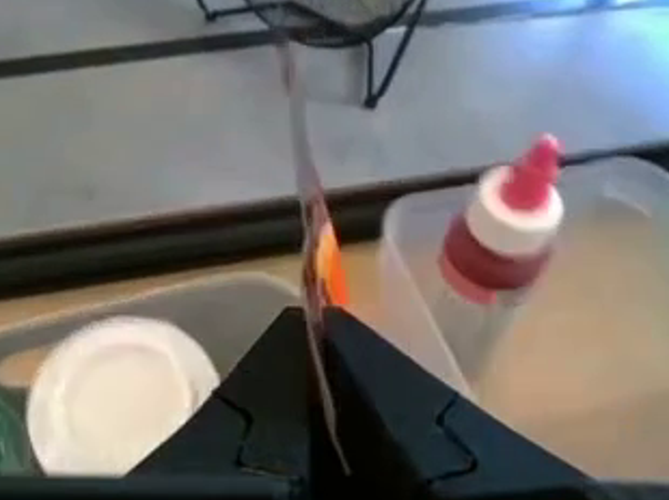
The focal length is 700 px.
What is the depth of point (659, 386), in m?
0.291
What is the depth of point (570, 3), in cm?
202.1
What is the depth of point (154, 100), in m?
1.659
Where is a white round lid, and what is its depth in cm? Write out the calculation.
Pixel: (124, 382)
Opposite edges: (37, 456), (183, 331)
Span in pixels = sqrt((183 - 37)**2 + (456 - 331)**2) = 192 px
Actual span ~ 4.3 cm
Distance from the camera = focal length * actual span / span in pixels = 700 * 4.3 / 192 = 15.7 cm
